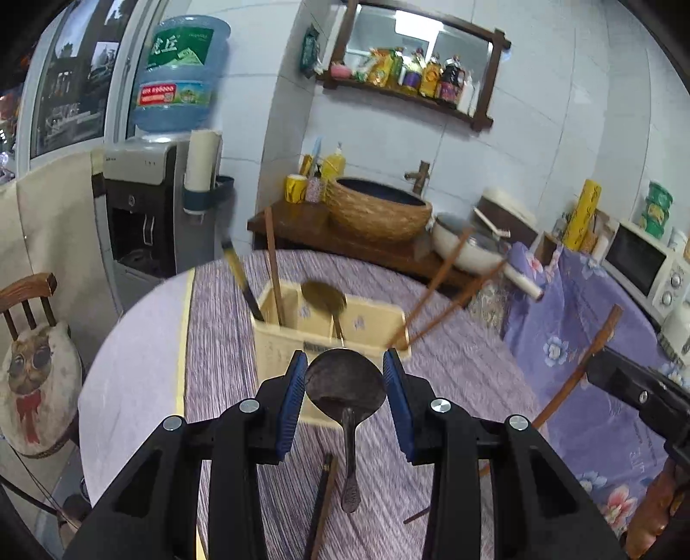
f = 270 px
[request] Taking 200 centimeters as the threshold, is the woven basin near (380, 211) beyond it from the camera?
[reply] No
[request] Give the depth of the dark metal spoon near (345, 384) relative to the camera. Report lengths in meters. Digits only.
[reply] 0.124
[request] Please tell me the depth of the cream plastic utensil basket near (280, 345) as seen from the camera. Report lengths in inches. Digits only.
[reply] 8.6
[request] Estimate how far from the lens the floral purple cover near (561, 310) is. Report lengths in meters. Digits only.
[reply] 0.803
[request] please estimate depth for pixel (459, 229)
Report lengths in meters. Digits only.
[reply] 0.766
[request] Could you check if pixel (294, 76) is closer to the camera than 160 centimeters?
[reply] Yes
